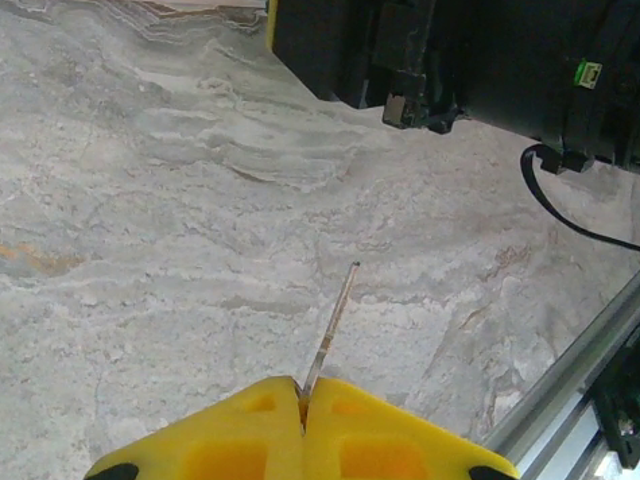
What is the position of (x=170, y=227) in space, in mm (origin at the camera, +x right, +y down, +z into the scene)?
(-59, -5, 205)

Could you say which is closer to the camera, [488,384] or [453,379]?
[453,379]

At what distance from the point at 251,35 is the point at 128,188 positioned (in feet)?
0.34

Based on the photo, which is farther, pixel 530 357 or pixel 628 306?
pixel 628 306

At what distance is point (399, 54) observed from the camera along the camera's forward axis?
0.540 ft

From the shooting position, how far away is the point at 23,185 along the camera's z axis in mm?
171

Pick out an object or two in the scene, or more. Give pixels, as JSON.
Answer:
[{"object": "key", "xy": [336, 317]}]

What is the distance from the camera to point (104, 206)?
0.618 ft

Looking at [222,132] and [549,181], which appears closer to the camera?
[222,132]

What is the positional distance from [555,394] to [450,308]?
130 mm

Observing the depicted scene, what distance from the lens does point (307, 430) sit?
0.240 feet

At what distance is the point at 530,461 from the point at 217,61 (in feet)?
1.00

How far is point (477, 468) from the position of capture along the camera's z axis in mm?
65

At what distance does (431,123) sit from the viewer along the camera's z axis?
0.18 metres

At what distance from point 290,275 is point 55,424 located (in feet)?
0.36

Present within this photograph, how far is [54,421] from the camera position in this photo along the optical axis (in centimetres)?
16.7

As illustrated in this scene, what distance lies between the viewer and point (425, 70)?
0.545 ft

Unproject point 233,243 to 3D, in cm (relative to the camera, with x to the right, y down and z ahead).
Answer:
(-3.7, 0.1, 22.3)
